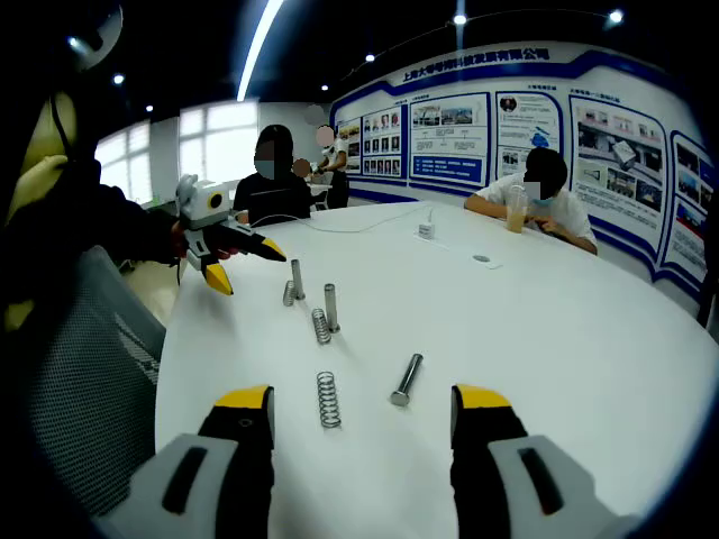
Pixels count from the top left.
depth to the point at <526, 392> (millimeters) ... 169
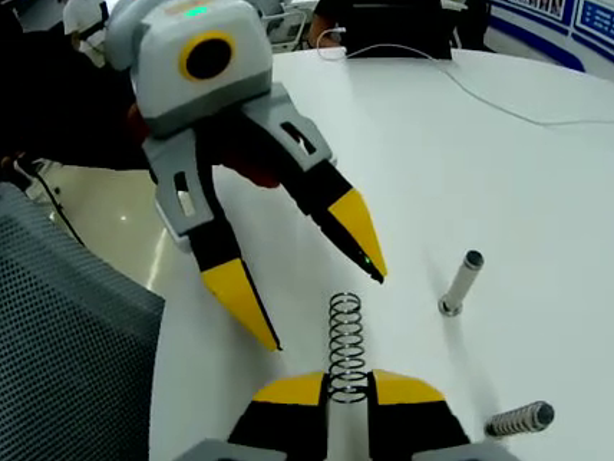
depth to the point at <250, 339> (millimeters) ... 192
